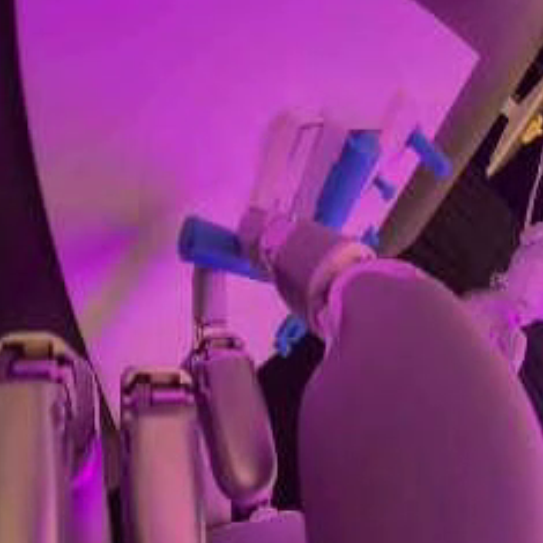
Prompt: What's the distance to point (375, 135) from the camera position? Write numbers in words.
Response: Eighteen centimetres.

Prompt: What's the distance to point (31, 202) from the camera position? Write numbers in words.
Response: Nine centimetres.

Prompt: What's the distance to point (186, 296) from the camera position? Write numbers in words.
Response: Nineteen centimetres.

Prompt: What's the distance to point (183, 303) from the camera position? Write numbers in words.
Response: Nineteen centimetres.

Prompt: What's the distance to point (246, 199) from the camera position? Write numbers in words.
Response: Eighteen centimetres.

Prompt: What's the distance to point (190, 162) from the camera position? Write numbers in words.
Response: Thirteen centimetres.

